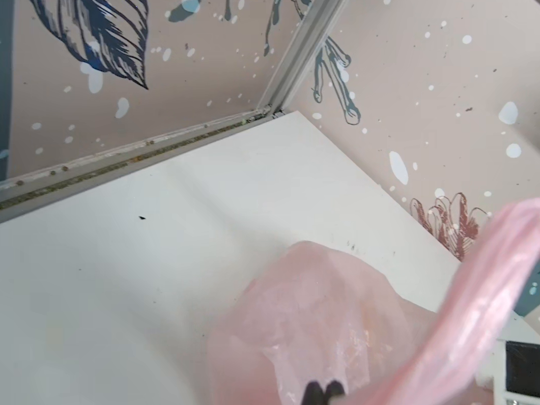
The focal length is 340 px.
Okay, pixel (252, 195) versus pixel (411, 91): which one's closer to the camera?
pixel (252, 195)
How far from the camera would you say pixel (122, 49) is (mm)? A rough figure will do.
367
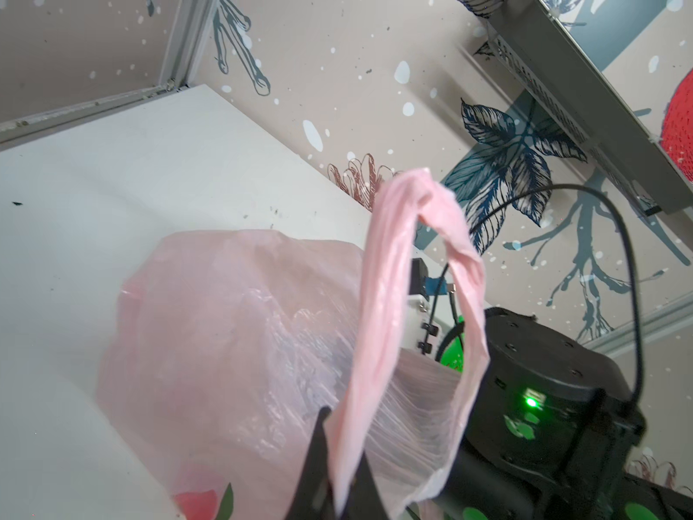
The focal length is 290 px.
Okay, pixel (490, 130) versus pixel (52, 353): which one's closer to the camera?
pixel (52, 353)
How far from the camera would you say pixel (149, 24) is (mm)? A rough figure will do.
434
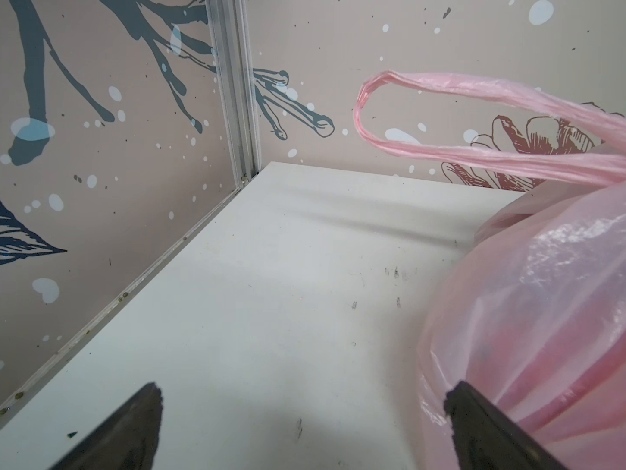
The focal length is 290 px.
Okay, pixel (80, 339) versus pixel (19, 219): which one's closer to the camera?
pixel (19, 219)
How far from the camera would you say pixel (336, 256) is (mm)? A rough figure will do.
319
